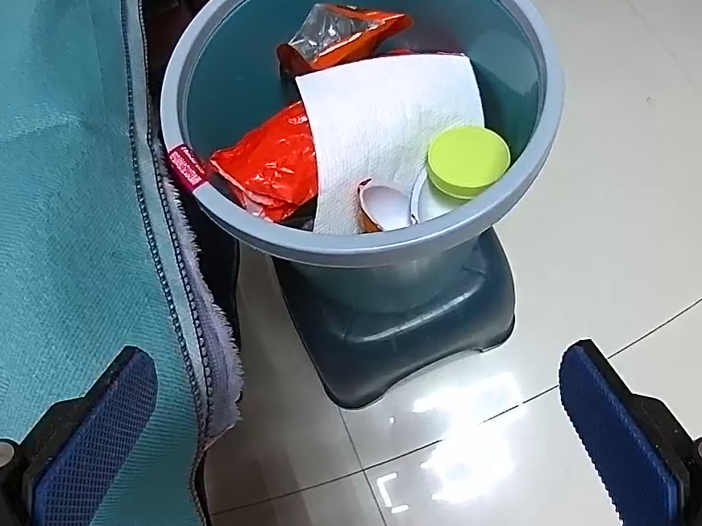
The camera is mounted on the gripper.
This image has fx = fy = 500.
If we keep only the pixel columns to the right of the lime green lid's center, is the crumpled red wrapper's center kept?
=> no
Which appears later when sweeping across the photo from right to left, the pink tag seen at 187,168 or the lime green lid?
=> the pink tag
